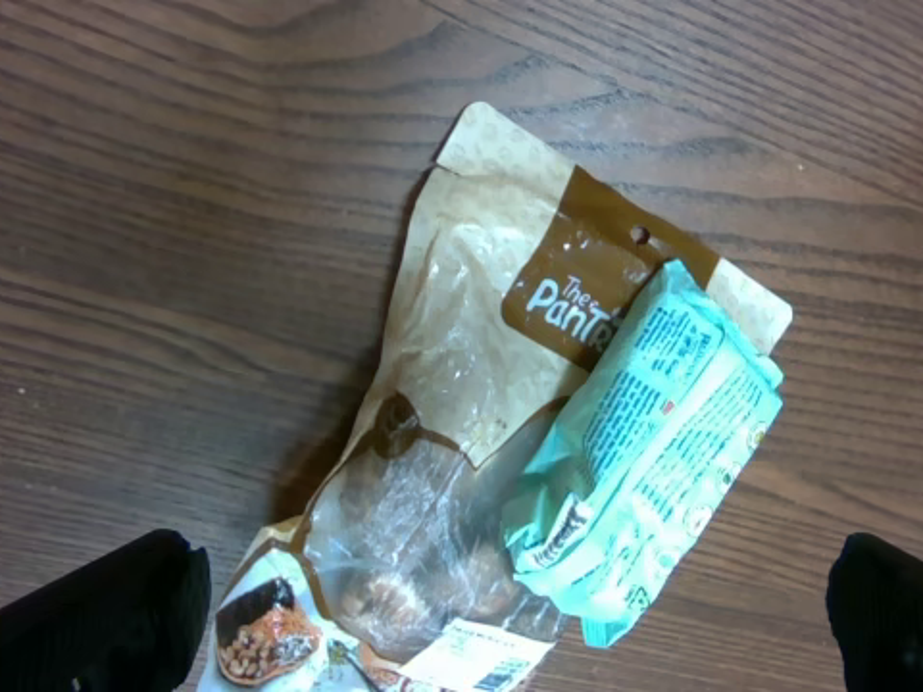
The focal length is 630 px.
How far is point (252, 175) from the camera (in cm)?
20.9
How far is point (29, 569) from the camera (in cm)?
23.5
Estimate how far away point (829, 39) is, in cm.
22.7
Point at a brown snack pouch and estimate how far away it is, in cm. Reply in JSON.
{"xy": [535, 250], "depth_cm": 21.4}
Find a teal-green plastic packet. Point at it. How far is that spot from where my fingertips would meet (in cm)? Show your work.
Where the fingertips would meet: pixel (490, 568), depth ~ 9.5 cm
Teal-green plastic packet: pixel (641, 458), depth ~ 21.4 cm
Ahead = object depth - fingertip depth = 21.4 - 9.5 = 11.9 cm
Right of the fingertips ~ 5.0 cm
Down from the fingertips ~ 0.4 cm
Straight-line distance = sqrt(ahead**2 + right**2 + down**2) = sqrt(11.9**2 + 5.0**2 + 0.4**2) = 12.9 cm
